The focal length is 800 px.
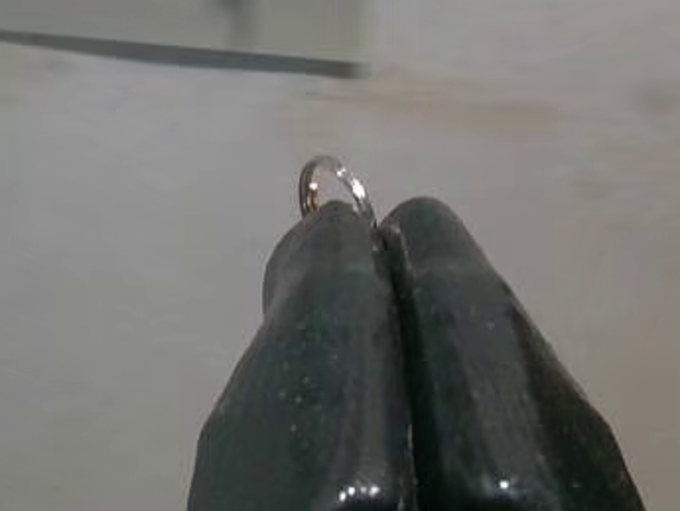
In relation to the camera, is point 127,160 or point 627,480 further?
point 127,160

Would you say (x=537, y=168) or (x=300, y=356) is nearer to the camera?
(x=300, y=356)

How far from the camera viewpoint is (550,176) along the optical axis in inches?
17.15

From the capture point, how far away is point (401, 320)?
0.08 metres

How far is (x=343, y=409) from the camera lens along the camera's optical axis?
2.42 inches

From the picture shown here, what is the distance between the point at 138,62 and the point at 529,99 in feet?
0.72

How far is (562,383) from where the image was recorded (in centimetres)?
6.9

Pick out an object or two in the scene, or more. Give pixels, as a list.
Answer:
- small metal ring (330, 184)

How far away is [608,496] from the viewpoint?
0.206 feet

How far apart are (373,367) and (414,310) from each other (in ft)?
0.03

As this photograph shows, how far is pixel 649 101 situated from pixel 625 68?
2.1 cm

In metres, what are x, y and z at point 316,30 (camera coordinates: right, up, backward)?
(-0.013, 0.122, -0.425)

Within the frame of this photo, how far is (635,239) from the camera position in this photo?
440 millimetres

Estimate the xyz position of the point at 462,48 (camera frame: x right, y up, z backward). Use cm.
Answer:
(6.4, 10.9, -41.7)

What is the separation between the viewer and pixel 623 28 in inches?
15.74

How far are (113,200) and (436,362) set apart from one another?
1.484 ft

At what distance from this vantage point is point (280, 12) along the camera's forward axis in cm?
42.4
